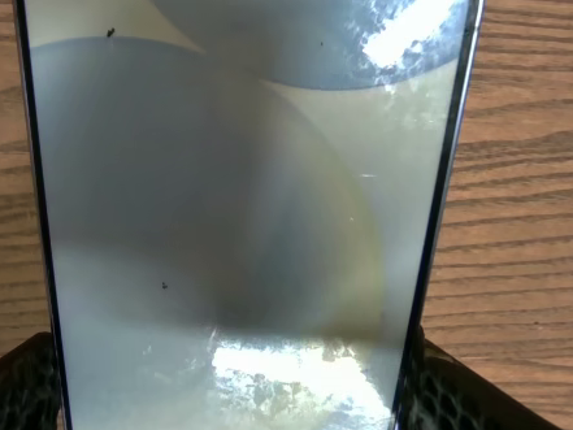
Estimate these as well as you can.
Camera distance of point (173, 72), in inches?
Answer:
~2.7 inches.
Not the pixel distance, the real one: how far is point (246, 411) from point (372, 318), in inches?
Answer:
~1.3 inches.
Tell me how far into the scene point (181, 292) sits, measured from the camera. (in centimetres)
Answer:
~8.0 centimetres.
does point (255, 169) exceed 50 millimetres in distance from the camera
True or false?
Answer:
True.
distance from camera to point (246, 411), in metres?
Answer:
~0.090 metres.
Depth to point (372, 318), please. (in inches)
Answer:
~3.4 inches.
